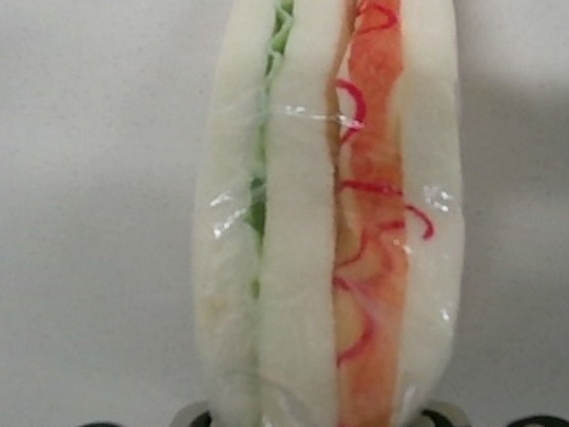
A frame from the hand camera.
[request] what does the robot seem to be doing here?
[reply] picking up or handling a wrapped item
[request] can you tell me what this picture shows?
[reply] it's a close-up of a sandwich with green and reddish fillings in clear plastic, lying on a plain light grey surface.
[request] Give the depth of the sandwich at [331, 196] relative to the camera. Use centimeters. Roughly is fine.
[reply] 12 cm
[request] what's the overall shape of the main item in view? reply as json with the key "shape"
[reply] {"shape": "long and narrow with rounded sides"}
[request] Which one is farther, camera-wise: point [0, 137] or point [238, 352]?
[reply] point [0, 137]
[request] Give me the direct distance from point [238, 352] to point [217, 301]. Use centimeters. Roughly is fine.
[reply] 1 cm
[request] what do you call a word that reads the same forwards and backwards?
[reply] a palindrome
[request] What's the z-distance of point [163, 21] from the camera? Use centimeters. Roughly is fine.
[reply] 19 cm
